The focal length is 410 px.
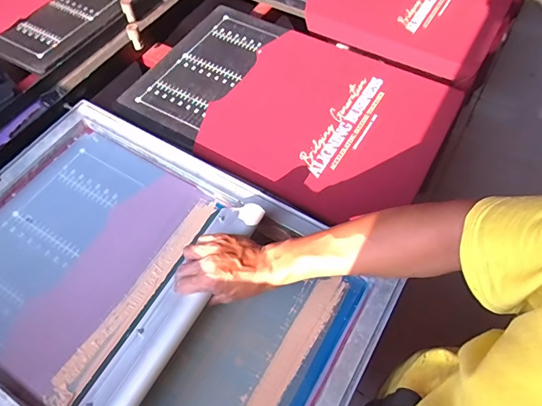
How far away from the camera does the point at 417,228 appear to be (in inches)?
18.00

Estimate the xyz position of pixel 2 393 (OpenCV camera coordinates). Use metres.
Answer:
(-0.343, 0.244, 0.505)

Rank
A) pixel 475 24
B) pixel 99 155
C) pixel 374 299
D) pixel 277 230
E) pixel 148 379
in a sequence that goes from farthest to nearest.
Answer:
pixel 475 24 > pixel 99 155 > pixel 277 230 > pixel 374 299 > pixel 148 379

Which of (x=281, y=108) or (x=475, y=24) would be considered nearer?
(x=281, y=108)

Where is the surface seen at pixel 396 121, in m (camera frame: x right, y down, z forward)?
(0.244, -0.160, 0.815)

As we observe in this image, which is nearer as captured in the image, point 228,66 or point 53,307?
point 53,307

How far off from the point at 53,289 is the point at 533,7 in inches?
102.91

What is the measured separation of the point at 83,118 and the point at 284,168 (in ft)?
1.26

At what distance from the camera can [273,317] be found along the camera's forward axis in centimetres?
58.8

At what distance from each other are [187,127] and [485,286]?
1.882 ft

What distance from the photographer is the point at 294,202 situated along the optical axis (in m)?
0.72

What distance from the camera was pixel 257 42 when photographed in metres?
0.90

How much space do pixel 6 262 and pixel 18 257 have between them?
1.8 centimetres

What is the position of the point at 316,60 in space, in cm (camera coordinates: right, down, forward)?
(9.1, -28.8, 83.6)

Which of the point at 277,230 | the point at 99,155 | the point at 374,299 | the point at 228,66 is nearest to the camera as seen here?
the point at 374,299

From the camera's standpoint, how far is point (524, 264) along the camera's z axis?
34.1cm

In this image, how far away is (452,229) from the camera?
43.7 cm

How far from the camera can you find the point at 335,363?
1.825 ft

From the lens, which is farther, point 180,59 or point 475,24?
point 475,24

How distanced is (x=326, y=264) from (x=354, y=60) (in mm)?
518

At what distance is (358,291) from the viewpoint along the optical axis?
23.96 inches

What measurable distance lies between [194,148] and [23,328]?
1.307ft

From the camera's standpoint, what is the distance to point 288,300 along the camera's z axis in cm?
59.9
